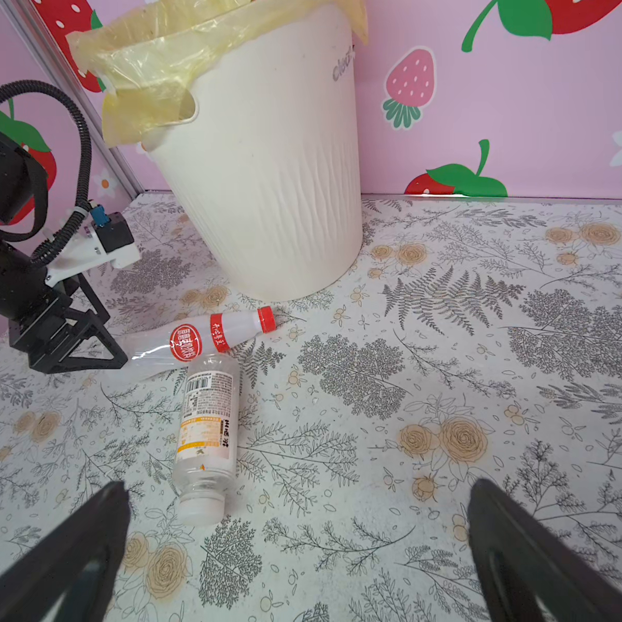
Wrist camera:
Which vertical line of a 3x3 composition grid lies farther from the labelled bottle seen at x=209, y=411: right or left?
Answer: right
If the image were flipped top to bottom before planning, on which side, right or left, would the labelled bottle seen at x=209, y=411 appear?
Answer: left
